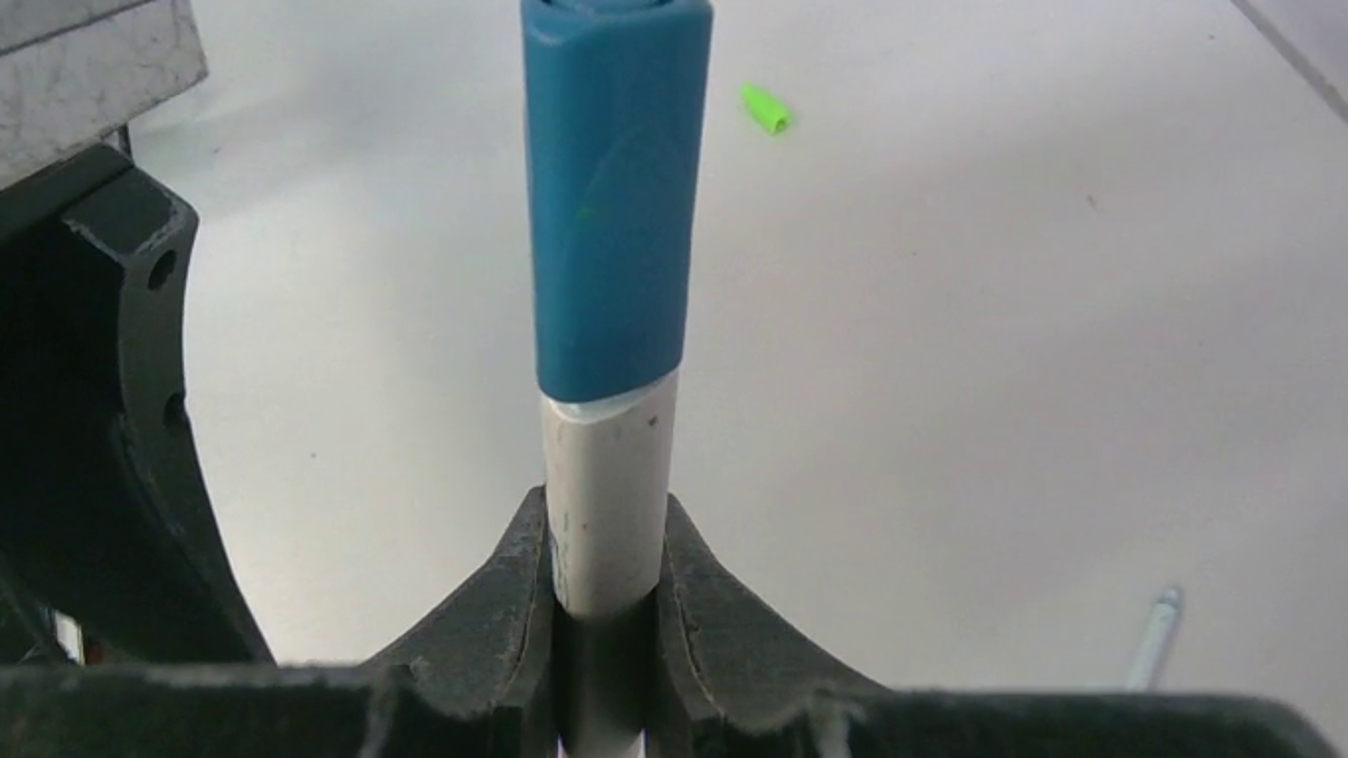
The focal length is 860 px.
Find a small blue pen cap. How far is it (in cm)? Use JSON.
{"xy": [618, 20], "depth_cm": 4.8}
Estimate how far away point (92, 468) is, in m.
0.150
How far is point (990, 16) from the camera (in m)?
0.551
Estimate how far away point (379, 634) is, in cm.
39.2
